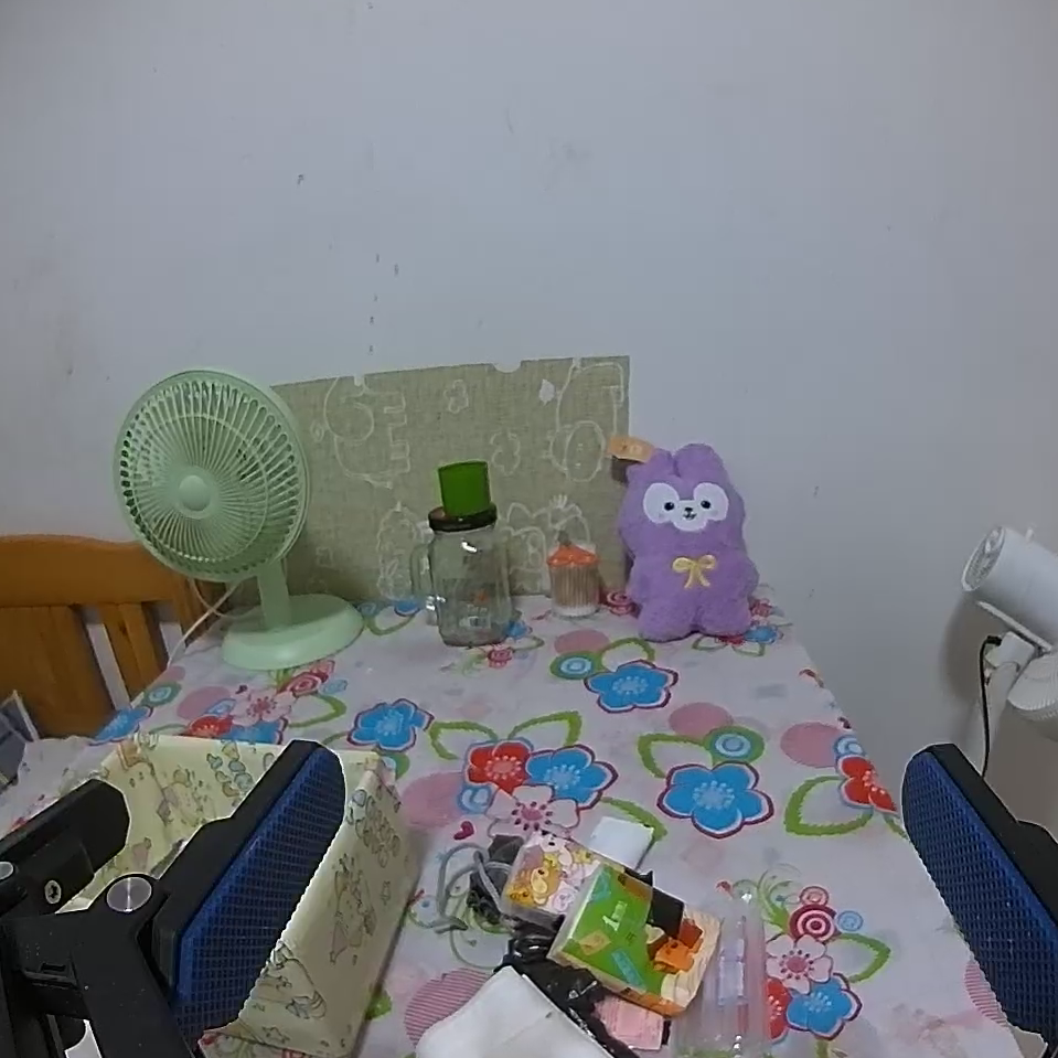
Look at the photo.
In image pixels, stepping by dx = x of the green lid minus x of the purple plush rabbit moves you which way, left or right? left
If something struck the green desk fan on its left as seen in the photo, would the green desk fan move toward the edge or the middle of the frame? the middle
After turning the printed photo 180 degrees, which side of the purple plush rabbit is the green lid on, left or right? right
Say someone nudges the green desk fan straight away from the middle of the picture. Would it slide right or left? left
